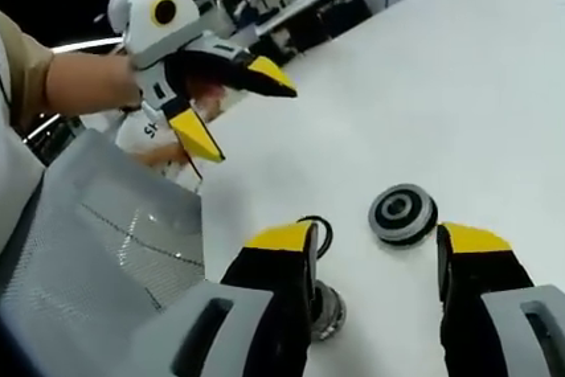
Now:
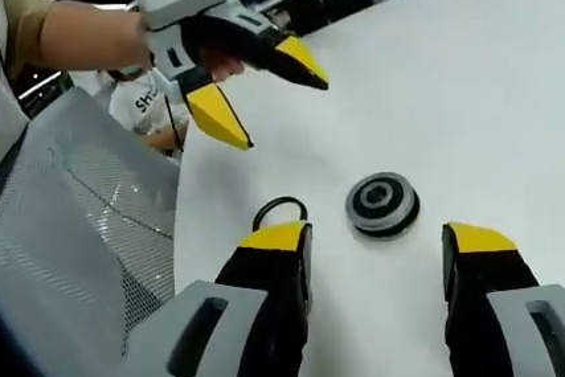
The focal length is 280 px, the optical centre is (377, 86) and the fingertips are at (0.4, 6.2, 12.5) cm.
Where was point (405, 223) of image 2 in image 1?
[425, 231]
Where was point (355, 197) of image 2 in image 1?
[376, 210]
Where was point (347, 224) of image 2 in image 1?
[371, 236]
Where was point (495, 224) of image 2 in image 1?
[490, 224]
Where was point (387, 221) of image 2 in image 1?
[408, 231]
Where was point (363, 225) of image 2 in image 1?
[386, 236]
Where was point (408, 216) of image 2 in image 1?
[427, 224]
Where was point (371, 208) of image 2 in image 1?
[392, 219]
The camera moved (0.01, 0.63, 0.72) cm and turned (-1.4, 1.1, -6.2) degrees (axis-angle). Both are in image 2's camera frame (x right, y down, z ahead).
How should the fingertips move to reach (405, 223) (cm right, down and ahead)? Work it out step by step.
Match in image 1: (425, 231)
Lens distortion: too large to triangulate
Depth ≈ 14.4 cm
Right of the camera ≈ 1.6 cm
Down from the camera ≈ 7.7 cm
From the fingertips = (right, down, depth) - fingertips = (1.6, 7.7, 14.4) - (0.4, 6.2, 12.5) = (1.2, 1.5, 1.9) cm
Between the fingers? no
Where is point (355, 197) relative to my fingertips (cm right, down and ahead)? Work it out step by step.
Match in image 1: (376, 210)
Lens distortion: small
Corrected for the turn = (376, 210) rotated by (1.4, -1.1, 6.2) degrees = (358, 201)
Disparity in y = 201 - 197 = 4 px, too small to triangulate
Depth ≈ 16.0 cm
Right of the camera ≈ -1.4 cm
Down from the camera ≈ 6.8 cm
From the fingertips = (right, down, depth) - fingertips = (-1.4, 6.8, 16.0) - (0.4, 6.2, 12.5) = (-1.8, 0.6, 3.5) cm
Between the fingers? no
